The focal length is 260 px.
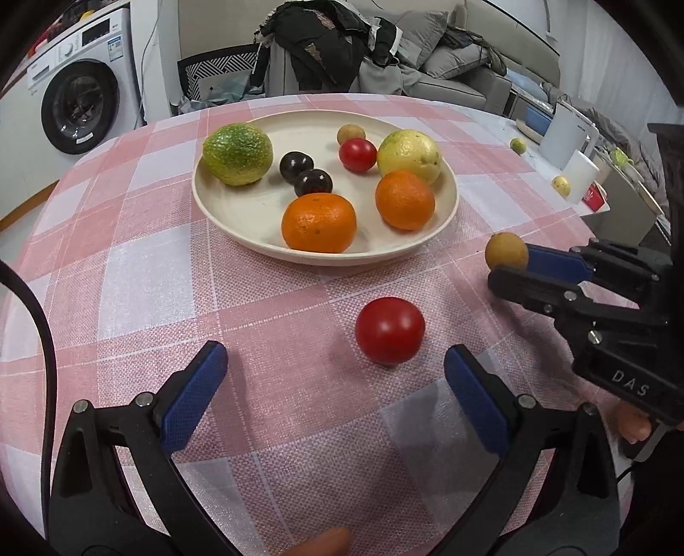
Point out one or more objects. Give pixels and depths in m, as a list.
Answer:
- tan fruit (506,251): 0.117 m
- red tomato (390,331): 0.101 m

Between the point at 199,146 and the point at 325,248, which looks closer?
the point at 325,248

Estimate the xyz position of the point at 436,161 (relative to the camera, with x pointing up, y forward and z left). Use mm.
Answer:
(74, 163, -71)

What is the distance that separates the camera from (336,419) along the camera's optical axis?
0.332ft

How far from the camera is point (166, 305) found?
124 mm

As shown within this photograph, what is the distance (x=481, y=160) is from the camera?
264 mm

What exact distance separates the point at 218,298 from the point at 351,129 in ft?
0.582

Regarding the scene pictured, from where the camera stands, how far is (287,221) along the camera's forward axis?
0.129 meters

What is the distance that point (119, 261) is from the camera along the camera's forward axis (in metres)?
0.137

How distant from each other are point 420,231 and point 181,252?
6.02 inches

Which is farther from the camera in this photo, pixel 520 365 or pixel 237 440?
pixel 520 365

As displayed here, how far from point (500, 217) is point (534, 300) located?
0.417ft

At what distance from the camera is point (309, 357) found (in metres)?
0.118

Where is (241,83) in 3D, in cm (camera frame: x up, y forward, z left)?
(110.8, 122.5, 55.7)

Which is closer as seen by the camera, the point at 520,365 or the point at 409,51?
the point at 520,365

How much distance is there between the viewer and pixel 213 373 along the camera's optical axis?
93 millimetres

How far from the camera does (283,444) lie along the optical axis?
0.092m

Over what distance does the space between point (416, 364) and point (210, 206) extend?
5.94 inches
